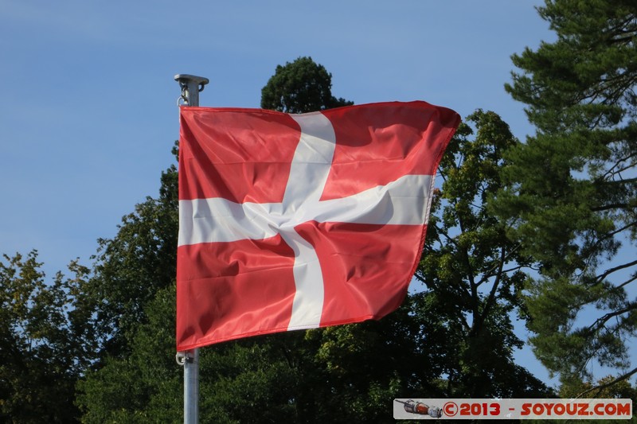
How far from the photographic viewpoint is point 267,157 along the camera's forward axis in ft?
35.5

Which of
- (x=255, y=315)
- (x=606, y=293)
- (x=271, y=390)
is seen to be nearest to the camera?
(x=255, y=315)

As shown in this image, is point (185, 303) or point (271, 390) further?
point (271, 390)

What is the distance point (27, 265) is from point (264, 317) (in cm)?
3186

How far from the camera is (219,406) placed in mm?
29609

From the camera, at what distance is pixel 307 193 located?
1062 centimetres

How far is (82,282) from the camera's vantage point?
4194cm

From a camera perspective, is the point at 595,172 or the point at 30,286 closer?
the point at 595,172

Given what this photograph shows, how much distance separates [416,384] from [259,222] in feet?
86.0

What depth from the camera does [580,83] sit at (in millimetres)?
26094

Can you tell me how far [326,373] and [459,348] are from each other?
174 inches

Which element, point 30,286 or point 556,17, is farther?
point 30,286

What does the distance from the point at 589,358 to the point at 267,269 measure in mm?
15326

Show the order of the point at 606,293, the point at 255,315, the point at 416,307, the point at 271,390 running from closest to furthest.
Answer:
the point at 255,315
the point at 606,293
the point at 271,390
the point at 416,307

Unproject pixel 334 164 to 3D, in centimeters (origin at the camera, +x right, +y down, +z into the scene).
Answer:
(16, -48, 1071)

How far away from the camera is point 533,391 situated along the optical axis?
34.0 meters

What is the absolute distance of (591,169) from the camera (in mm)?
25312

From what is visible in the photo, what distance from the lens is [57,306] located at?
1607 inches

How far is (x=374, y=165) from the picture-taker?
10609mm

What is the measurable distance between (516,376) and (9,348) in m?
18.5

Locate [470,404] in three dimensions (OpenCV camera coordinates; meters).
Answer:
(4.34, 5.52, 30.62)

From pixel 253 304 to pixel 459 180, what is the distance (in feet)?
84.5

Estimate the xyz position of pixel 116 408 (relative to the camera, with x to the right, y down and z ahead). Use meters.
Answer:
(-6.21, 6.05, 32.91)
